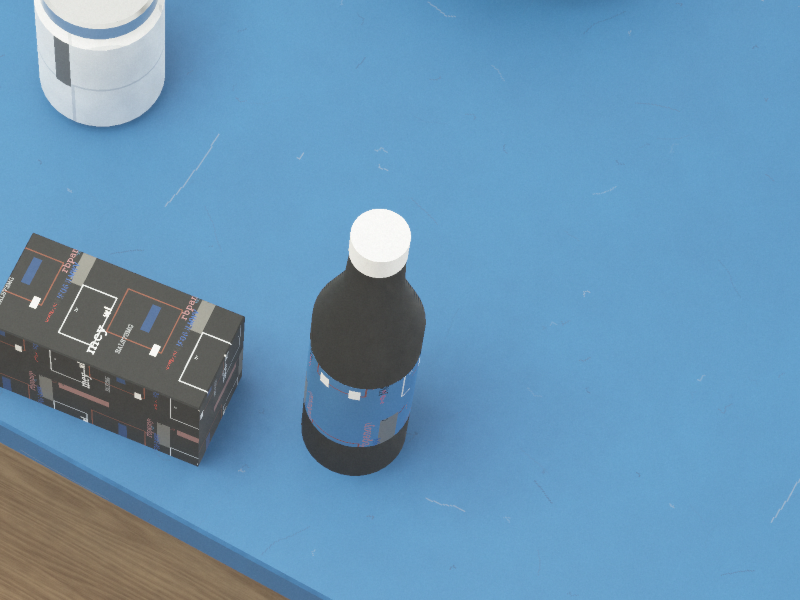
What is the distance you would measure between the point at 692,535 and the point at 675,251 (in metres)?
0.181

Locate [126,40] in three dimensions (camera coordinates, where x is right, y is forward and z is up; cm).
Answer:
(-15.5, 161.9, 14.7)

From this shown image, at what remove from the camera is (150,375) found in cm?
154.2

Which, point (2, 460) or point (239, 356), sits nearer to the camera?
point (239, 356)

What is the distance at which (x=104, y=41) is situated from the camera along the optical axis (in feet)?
5.301

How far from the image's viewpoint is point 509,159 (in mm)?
1709

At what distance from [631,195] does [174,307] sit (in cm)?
30.5

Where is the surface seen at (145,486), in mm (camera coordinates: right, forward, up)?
(-142, 1597, -104)

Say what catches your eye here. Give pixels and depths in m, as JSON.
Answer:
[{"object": "bottle", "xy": [364, 352], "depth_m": 1.477}]

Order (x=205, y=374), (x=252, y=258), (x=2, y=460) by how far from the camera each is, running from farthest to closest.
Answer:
1. (x=2, y=460)
2. (x=252, y=258)
3. (x=205, y=374)

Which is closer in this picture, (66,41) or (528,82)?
(66,41)

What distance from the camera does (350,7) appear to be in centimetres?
175.0

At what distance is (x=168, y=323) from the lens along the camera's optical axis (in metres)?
1.557

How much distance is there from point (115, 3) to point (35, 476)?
2.987ft

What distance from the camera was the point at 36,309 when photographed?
61.22 inches

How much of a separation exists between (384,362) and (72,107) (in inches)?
12.05

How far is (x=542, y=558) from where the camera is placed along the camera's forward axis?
5.231 ft

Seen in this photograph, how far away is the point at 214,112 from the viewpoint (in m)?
1.709
